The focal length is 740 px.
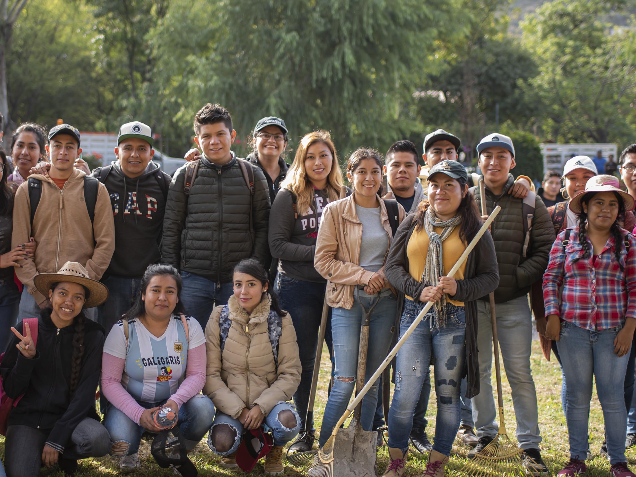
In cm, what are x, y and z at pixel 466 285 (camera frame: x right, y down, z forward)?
(85, 27, 433)

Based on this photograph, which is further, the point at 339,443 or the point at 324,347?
the point at 324,347

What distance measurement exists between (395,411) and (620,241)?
171cm

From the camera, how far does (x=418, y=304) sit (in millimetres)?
4511

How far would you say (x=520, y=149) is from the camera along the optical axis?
3064cm

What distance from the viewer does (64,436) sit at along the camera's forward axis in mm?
4304

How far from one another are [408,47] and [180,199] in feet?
58.6

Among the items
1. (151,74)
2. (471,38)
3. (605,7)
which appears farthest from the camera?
(605,7)

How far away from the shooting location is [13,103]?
37.0 metres

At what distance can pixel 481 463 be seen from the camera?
192 inches

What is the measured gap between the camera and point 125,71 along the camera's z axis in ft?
123

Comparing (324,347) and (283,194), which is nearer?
(283,194)

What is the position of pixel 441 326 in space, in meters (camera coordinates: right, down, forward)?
(0.72, 0.52, 4.42)

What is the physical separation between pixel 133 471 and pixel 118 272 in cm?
136

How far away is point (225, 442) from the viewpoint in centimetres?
446

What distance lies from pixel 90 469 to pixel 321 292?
1877 millimetres

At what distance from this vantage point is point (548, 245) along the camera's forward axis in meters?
4.84

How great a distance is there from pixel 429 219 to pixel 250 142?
1.80m

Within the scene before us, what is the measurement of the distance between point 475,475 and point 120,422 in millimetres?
2224

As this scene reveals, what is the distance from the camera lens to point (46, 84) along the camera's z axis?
3667 centimetres

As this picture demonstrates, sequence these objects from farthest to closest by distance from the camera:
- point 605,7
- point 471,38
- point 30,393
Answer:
1. point 605,7
2. point 471,38
3. point 30,393

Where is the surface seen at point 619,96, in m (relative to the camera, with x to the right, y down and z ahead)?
(16.27, -7.66, 41.25)
